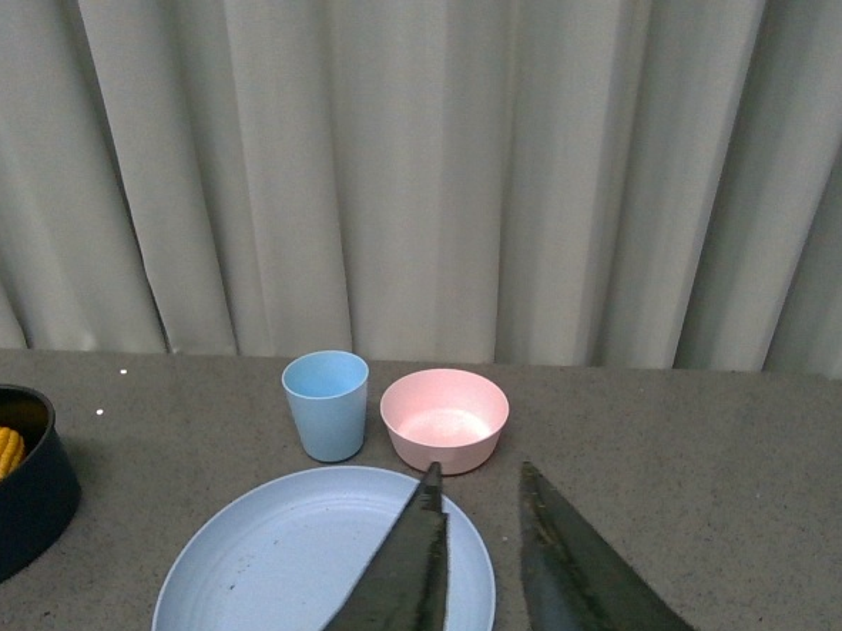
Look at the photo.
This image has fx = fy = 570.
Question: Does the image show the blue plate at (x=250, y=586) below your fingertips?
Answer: Yes.

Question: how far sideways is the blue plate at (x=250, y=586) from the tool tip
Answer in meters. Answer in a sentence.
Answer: Compared with the fingertips, the blue plate at (x=250, y=586) sits off to the side by 0.130 metres to the left.

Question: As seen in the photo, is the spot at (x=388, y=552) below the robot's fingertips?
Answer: Yes.

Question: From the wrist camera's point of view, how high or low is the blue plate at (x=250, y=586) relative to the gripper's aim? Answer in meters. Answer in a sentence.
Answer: Relative to where the jaws point in the wrist view, the blue plate at (x=250, y=586) is 0.278 metres down.

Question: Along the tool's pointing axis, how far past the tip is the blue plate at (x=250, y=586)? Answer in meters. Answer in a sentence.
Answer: Measured along the approach axis, the fingertips are short of the blue plate at (x=250, y=586) by 0.187 metres.

